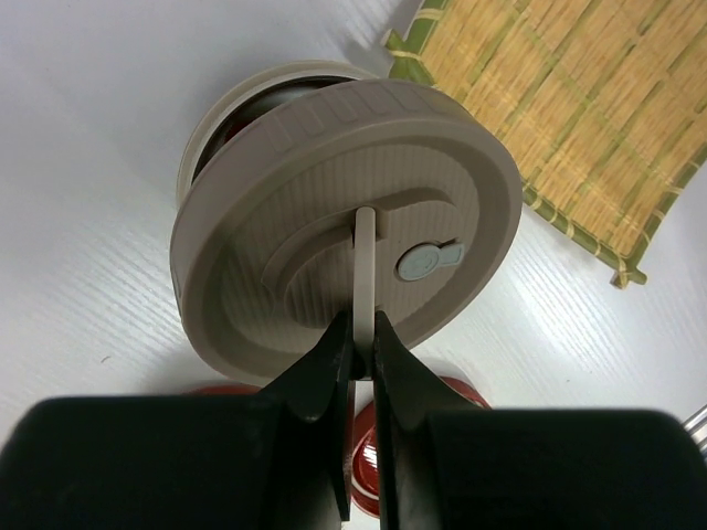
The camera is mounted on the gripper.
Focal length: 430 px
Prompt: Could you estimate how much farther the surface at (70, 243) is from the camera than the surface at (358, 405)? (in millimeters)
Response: 104 mm

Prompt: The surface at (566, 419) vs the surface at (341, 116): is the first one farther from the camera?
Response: no

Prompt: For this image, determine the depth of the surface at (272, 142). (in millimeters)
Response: 102 mm

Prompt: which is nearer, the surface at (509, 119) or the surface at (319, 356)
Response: the surface at (319, 356)

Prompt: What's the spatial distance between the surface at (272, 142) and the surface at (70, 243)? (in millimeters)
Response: 156 mm

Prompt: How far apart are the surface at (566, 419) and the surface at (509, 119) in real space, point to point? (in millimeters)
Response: 227 mm

